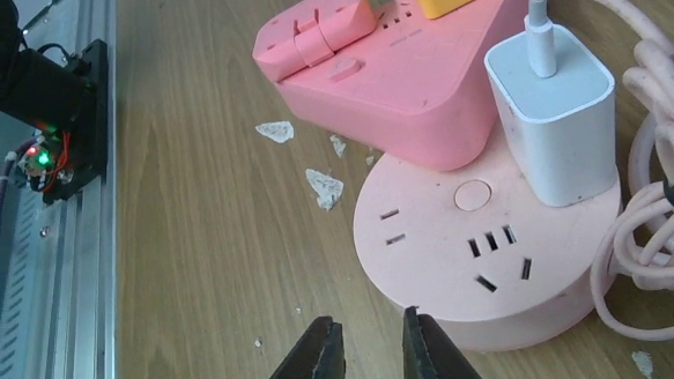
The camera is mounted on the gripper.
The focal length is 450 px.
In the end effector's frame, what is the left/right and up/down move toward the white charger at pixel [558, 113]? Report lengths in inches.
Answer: right by 2.0 in / up by 1.4 in
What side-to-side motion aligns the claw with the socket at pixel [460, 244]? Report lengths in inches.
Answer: right by 1.2 in
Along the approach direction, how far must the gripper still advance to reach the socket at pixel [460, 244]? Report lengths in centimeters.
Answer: 6.4 cm
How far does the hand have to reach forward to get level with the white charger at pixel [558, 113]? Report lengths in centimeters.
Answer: 4.7 cm
